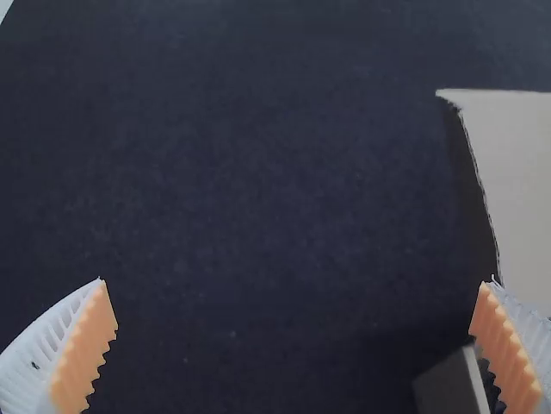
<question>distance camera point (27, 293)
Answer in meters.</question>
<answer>0.293 m</answer>
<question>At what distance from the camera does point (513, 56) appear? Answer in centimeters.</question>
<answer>49.5 cm</answer>
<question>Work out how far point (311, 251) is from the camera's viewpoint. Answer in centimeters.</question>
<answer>33.5 cm</answer>
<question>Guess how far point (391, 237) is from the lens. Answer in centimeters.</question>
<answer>34.7 cm</answer>
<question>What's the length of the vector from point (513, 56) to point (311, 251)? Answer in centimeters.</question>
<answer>37.3 cm</answer>
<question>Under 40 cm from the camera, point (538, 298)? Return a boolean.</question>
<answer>True</answer>
